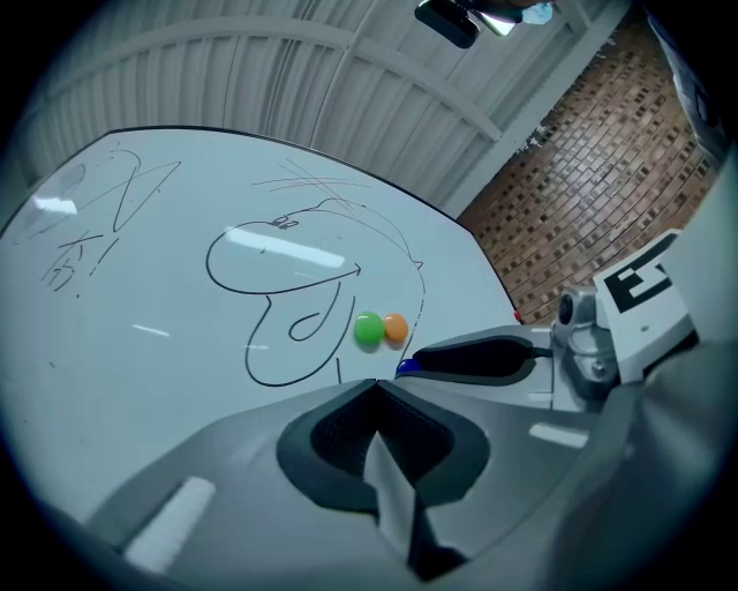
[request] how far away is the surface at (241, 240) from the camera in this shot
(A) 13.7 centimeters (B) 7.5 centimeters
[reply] (A)
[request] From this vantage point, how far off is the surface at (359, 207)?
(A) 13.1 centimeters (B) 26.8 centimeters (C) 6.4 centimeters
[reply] (B)
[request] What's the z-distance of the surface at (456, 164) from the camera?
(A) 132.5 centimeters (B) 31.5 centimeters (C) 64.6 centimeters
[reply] (A)
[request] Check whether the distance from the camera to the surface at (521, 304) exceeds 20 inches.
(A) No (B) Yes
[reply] (B)
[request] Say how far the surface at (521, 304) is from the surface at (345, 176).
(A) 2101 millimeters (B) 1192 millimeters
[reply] (B)
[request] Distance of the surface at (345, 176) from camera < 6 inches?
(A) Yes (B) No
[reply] (B)
